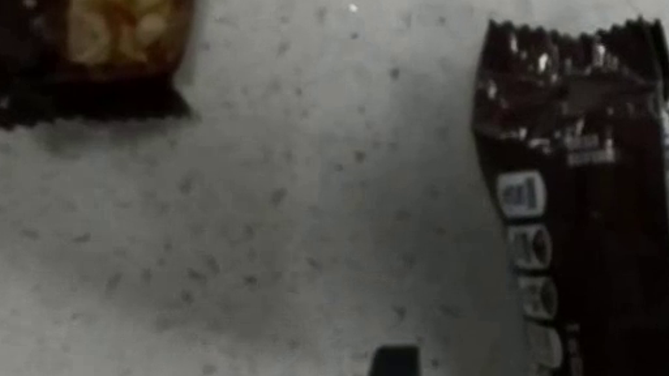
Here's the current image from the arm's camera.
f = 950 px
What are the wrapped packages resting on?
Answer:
A pale speckled surface
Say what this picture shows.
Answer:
A dim, blurry close view of two dark snack-style wrappers lying apart on a speckled light surface.
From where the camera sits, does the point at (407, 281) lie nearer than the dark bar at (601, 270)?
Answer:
No.
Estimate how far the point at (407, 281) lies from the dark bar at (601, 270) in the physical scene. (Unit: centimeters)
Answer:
4.6 cm.
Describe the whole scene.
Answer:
Two dark wrapped packages lie on a pale, speckled surface, one at the upper left and the other along the right side. The left one shows golden-brown, nut-like pieces, and the right one has a column of small pale labels along its edge. A small dark shape pokes in at the bottom, and the image is dim and blurry.
